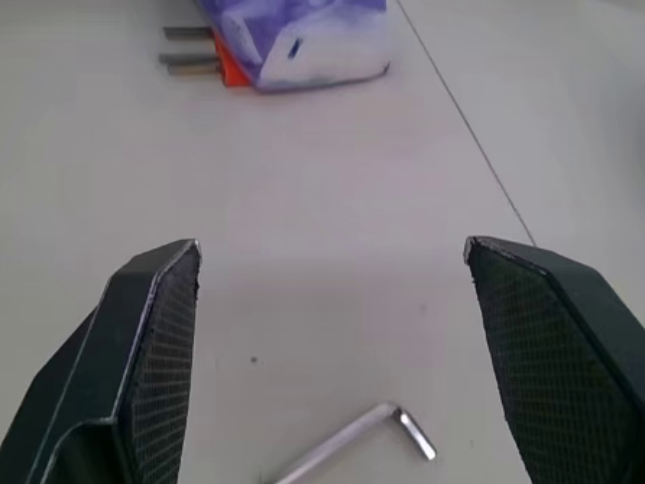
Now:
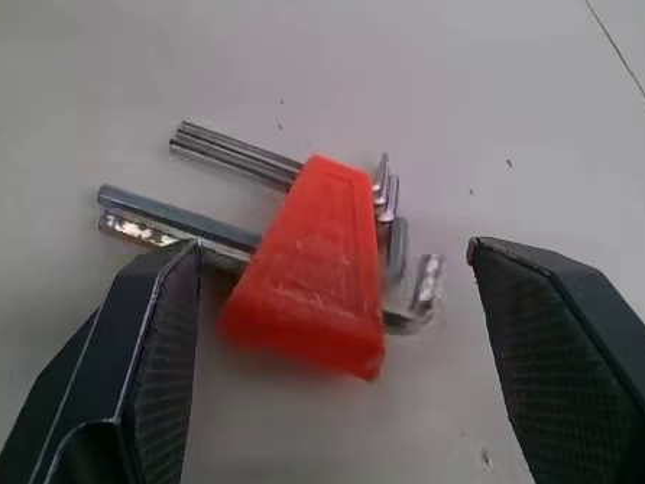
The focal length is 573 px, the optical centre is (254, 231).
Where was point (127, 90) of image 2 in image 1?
[126, 13]
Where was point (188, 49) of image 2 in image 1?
out of view
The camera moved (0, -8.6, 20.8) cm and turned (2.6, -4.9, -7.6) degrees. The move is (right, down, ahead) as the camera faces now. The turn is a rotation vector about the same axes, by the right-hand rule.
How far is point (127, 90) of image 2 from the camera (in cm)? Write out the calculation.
Same point in image 1: (126, 13)
Lens distortion: small
Corrected for the turn = (126, 13) rotated by (-2.6, 4.9, 7.6) degrees = (205, 34)
Disparity in x = 205 - 127 = 78 px
Pixels from centre = 205 - 254 = -49 px
Depth = (focal length * move right - pixels from centre * move ahead) / disparity = (573 * 0 - (-49) * 20.8) / 78 = (0 - (-1019.2)) / 78 = 1019.2 / 78 = 13.1 cm
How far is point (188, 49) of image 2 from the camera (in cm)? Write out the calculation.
Same point in image 1: out of view, so can't triangulate
Depth: about 14.4 cm
